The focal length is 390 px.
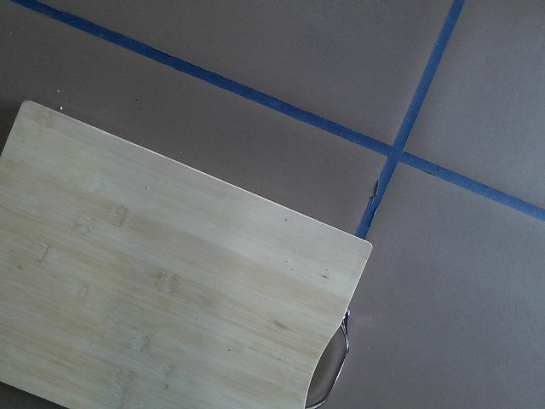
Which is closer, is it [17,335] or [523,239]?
[17,335]

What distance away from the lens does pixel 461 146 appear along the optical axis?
37.3 cm

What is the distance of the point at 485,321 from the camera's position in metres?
0.377

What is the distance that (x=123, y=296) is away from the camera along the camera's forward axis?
1.160 ft

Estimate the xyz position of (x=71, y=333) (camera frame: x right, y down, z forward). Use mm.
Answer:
(-182, 117, 354)

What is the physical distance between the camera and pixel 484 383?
1.240 ft

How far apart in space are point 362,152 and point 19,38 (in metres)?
0.333

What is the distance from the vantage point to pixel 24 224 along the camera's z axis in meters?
0.348

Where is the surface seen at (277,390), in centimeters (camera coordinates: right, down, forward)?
(0.3, 17.1, 36.0)

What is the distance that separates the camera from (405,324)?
374 mm

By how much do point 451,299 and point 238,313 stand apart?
203mm

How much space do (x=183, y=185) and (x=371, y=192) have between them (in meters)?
0.175

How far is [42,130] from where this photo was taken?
348 mm

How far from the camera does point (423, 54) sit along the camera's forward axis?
14.60 inches

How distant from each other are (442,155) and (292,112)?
0.484ft

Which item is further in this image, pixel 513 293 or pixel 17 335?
pixel 513 293

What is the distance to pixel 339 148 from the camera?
0.370 meters

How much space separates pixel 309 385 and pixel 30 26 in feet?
1.369

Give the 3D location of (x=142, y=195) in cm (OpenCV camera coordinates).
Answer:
(-11.7, -0.7, 35.3)

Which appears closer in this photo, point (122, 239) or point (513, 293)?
point (122, 239)

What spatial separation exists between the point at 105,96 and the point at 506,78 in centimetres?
37.7
